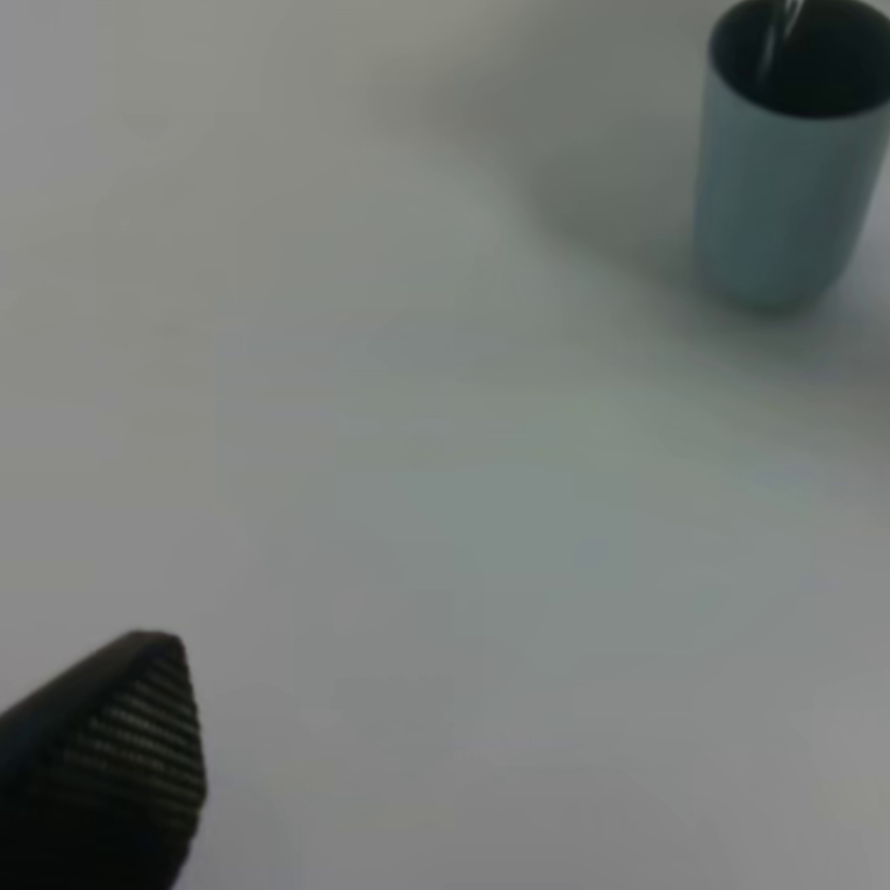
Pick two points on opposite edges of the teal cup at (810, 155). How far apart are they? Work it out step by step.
True size ≈ 6.2 cm
Opposite edges: (701, 121), (877, 177)
Size in the image = √((877 − 701)² + (177 − 121)²) = 185 px
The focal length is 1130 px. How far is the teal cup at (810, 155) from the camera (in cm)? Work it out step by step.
Distance = focal length × true size / size in the image = 1130 × 6.2 / 185 = 37.9 cm
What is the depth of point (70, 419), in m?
0.393
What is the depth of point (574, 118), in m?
0.497
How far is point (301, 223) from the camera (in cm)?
45.6
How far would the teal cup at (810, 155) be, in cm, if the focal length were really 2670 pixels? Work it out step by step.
Distance = focal length × true size / size in the image = 2670 × 6.2 / 185 = 89.5 cm
